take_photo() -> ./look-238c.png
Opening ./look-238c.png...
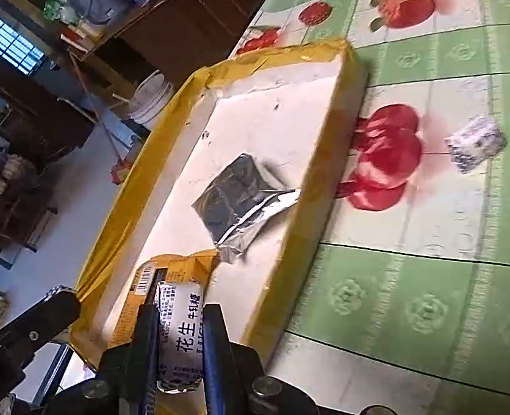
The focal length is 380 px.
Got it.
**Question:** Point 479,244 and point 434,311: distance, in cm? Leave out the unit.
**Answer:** 4.2

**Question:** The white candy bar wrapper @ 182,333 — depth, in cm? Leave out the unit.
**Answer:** 10.6

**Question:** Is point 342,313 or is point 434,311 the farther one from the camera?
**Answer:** point 342,313

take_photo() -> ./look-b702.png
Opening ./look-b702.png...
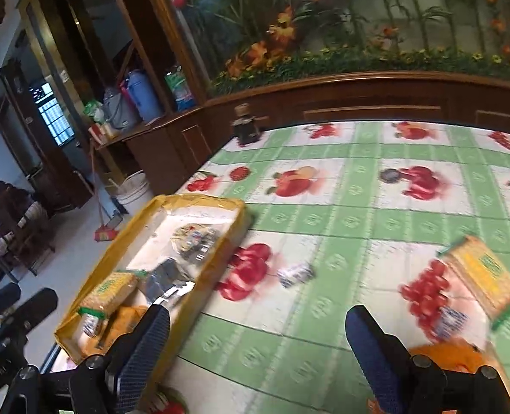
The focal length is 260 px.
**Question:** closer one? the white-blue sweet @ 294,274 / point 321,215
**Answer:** white-blue sweet @ 294,274

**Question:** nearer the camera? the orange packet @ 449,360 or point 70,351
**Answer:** orange packet @ 449,360

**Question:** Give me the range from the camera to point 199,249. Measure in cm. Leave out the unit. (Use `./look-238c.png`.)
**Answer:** 29.5

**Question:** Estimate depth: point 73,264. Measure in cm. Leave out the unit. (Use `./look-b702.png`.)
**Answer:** 203.9

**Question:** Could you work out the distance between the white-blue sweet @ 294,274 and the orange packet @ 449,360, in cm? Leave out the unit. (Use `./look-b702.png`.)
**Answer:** 17.5

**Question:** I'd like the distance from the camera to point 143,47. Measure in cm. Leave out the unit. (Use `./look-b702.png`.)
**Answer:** 127.4

